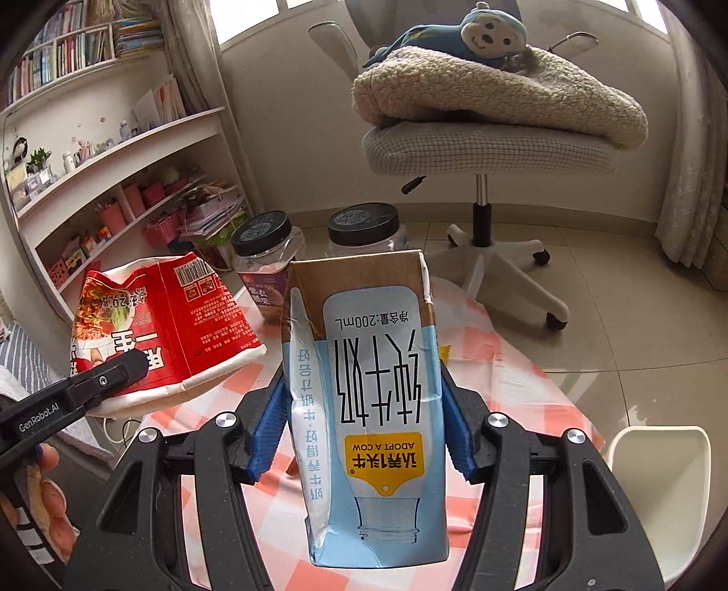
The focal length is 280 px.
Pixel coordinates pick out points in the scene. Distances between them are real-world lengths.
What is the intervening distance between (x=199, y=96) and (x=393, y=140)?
1.20 m

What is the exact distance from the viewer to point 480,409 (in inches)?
3.15

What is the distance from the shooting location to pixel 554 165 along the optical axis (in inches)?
12.16

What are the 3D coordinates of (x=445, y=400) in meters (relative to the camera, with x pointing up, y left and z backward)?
(-0.035, -0.028, -0.088)

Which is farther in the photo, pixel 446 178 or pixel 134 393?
pixel 446 178

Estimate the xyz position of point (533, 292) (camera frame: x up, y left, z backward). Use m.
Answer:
(0.011, -0.430, -0.618)

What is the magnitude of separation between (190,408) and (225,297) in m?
0.30

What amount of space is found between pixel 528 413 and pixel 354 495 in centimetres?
26.5

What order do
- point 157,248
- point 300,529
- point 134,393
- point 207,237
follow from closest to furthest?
1. point 134,393
2. point 300,529
3. point 207,237
4. point 157,248

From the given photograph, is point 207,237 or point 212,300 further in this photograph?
point 207,237

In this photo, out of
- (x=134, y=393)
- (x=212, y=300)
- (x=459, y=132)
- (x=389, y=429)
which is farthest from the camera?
(x=459, y=132)

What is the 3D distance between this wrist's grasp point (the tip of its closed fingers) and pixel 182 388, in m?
0.12

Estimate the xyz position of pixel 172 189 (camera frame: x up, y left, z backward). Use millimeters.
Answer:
(509, 900, -1024)

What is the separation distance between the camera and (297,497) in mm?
240

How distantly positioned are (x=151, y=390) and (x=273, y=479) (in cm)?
19.9

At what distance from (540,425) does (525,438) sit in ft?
0.84

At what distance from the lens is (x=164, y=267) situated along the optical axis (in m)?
0.15

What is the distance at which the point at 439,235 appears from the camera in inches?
42.96

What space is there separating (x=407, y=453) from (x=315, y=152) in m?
1.26

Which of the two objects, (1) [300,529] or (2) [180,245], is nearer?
(1) [300,529]

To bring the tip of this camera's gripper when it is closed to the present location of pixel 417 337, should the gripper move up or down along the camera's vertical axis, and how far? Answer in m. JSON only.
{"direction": "up", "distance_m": 0.023}

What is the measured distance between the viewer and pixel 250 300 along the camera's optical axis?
0.53m

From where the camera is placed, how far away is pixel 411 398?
87 mm

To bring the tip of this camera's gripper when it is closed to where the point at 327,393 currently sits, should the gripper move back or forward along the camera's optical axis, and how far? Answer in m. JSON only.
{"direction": "back", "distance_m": 0.035}

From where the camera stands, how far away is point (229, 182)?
117.6 centimetres

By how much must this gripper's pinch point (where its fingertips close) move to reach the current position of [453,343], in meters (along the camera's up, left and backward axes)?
(-0.024, -0.117, -0.227)

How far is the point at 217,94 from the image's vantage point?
87.8 centimetres
